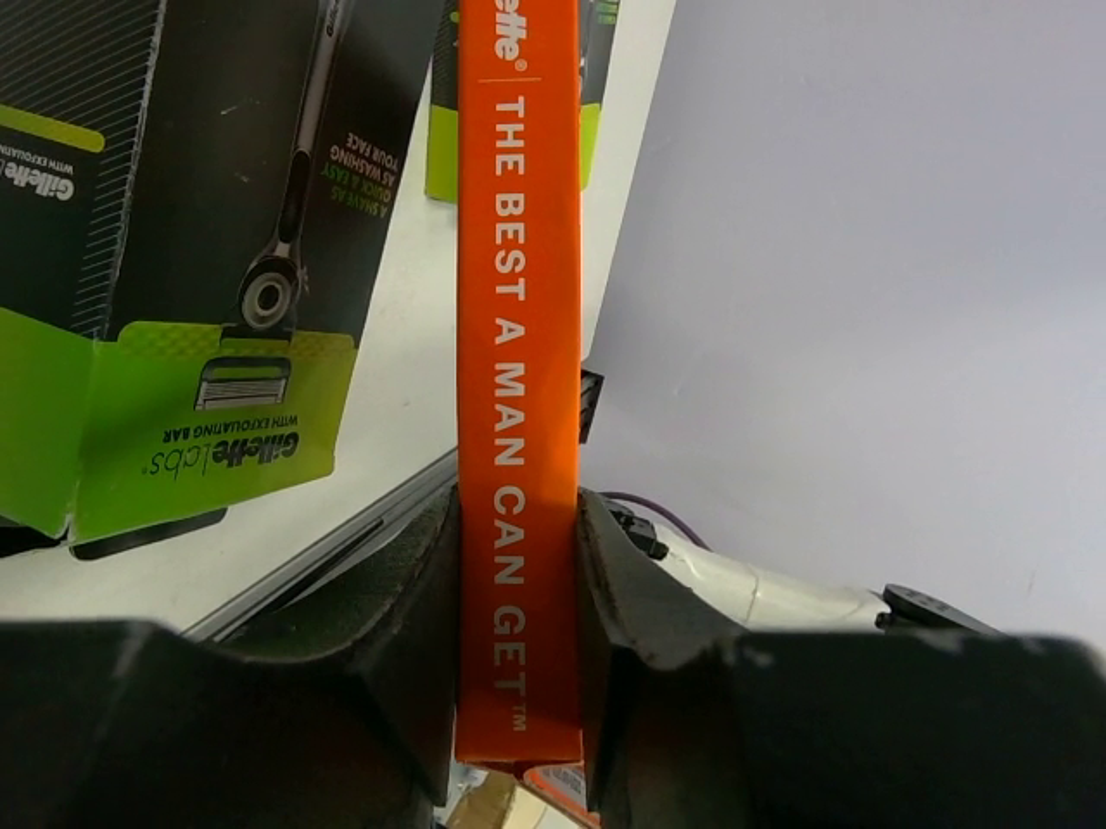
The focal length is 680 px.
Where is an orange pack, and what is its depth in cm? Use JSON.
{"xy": [521, 52], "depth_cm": 13.7}
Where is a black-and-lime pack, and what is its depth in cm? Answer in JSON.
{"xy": [204, 151], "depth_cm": 14.3}
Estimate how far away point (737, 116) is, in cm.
71.3
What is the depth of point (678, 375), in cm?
81.9
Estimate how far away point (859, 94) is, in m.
0.671
